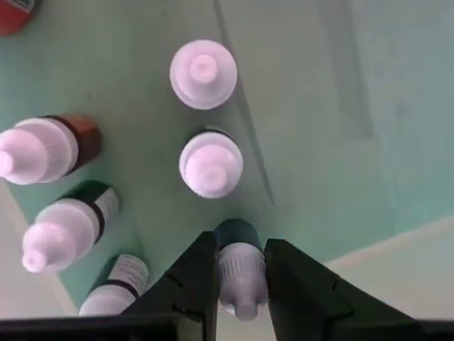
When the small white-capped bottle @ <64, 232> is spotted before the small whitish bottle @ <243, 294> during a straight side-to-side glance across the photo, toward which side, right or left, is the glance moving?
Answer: right
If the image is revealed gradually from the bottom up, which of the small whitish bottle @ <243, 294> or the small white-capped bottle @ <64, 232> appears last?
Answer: the small white-capped bottle
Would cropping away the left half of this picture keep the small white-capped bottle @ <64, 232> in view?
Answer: no
